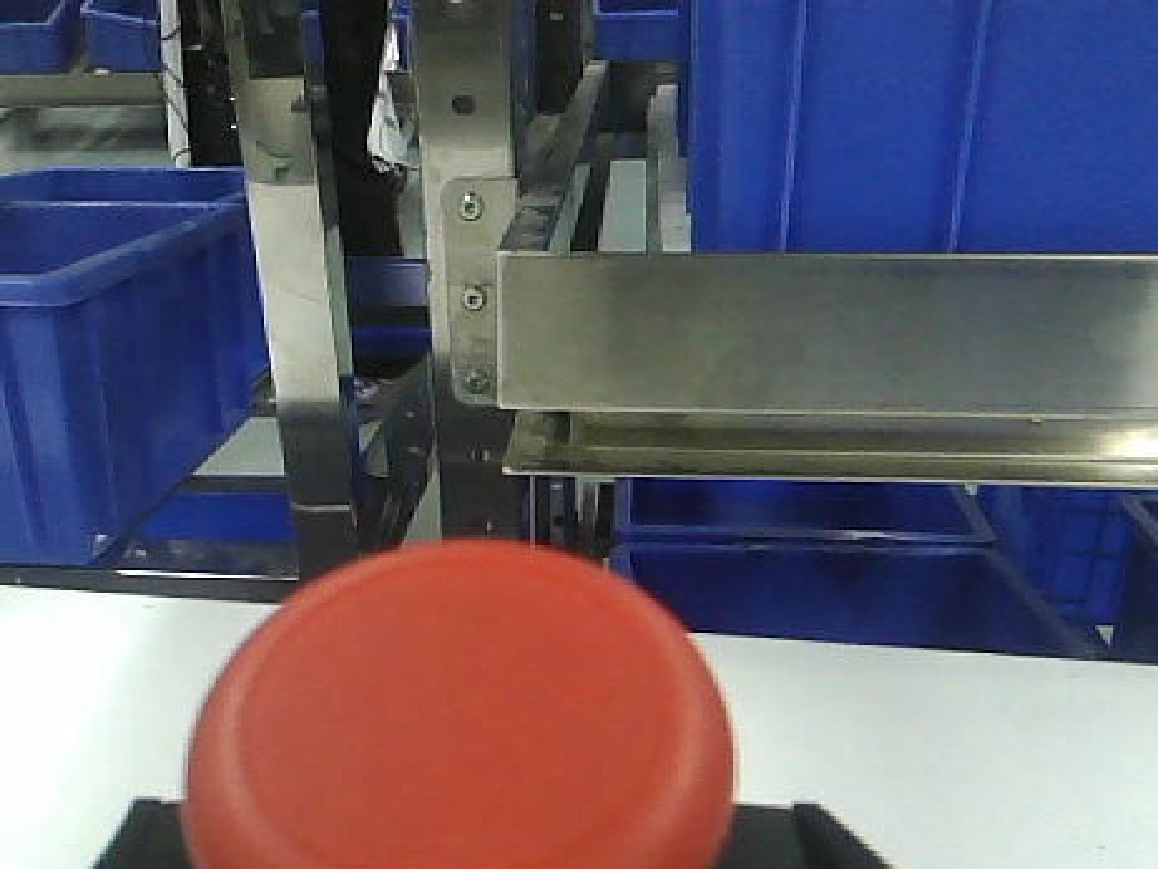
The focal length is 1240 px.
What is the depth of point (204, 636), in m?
0.593
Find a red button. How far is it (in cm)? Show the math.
Pixel: (463, 772)
Edges: (189, 774), (732, 774)
Apparent span = 732 - 189 = 543 px
True span ≈ 3.9 cm
Distance from the camera = focal length · true span / apparent span = 1240 · 3.9 / 543 = 8.9 cm
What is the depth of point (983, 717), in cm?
52.5
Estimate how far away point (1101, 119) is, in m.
0.478
